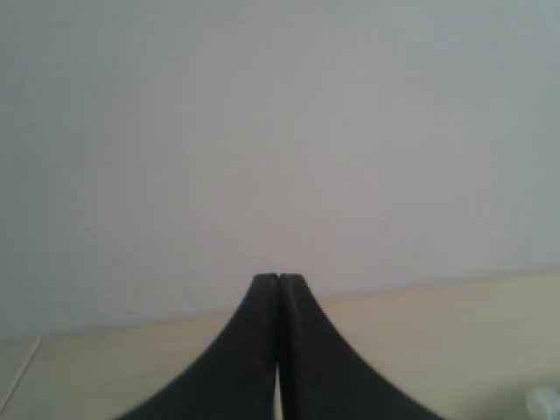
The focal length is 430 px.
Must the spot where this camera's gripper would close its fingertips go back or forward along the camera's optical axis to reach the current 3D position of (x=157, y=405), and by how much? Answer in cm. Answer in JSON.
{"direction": "back", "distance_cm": 5.9}

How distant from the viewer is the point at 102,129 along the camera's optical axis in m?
0.500

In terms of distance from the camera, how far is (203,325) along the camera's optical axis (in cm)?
63.6

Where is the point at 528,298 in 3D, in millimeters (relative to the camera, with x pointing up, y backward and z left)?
(-149, -601, -345)

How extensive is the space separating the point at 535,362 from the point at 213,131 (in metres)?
0.463

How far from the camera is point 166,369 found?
1.870 ft

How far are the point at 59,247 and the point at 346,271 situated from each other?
397 mm

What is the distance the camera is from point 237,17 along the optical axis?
17.80 inches

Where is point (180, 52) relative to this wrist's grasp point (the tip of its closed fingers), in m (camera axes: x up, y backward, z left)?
(0.180, -0.346, 0.107)

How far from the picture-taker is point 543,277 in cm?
63.5

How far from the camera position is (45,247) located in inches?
22.60

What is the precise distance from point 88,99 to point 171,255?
23.1 cm

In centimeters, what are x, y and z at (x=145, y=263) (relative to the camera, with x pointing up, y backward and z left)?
(-10.2, -60.1, 18.4)

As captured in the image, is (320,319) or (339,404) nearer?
(339,404)

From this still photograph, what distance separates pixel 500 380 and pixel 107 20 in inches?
22.78

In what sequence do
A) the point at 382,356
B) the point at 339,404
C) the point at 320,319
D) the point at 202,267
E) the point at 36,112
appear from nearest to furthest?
the point at 339,404 → the point at 320,319 → the point at 36,112 → the point at 382,356 → the point at 202,267

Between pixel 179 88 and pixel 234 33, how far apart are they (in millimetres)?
87

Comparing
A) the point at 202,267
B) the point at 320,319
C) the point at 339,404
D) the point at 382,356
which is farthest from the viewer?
the point at 202,267

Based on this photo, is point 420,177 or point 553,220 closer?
point 420,177

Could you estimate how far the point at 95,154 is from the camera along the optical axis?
1.687 feet

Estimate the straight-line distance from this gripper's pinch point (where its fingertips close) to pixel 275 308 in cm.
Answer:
2.5

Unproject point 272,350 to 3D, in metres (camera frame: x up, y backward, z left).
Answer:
(-0.032, -0.085, 0.001)

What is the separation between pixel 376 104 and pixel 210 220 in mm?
258

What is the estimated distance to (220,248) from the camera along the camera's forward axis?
59.8cm

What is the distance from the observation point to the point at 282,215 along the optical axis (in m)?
0.577

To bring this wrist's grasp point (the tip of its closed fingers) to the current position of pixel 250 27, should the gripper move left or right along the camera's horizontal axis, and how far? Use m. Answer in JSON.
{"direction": "left", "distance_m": 0.031}

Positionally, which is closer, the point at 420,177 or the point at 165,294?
the point at 420,177
